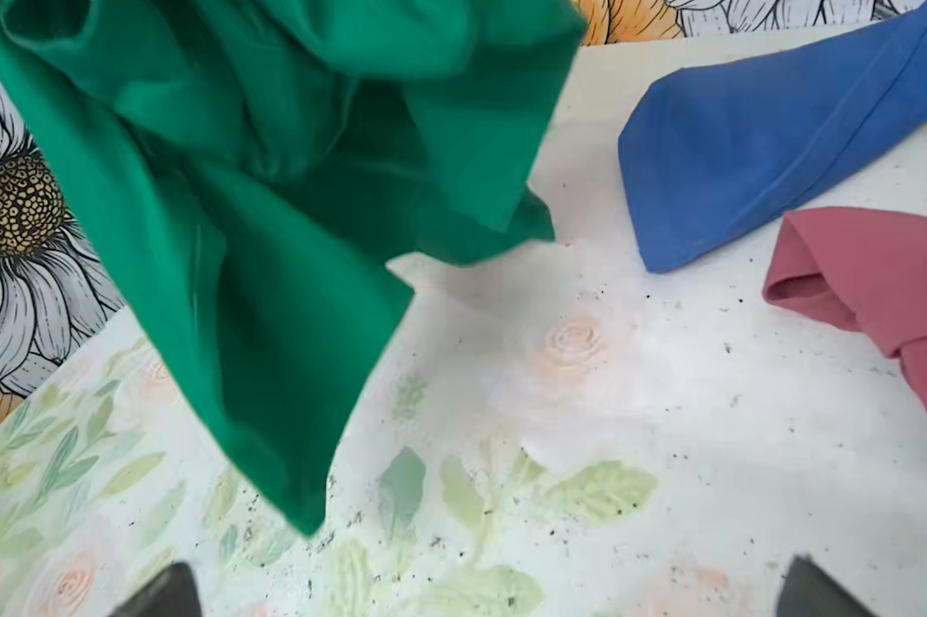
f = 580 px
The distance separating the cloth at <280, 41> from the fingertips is 20.1 centimetres.
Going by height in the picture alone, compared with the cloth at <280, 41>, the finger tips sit lower.
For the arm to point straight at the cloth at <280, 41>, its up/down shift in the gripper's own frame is 5.5 centimetres up.
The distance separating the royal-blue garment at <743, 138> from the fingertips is 35.4 centimetres.
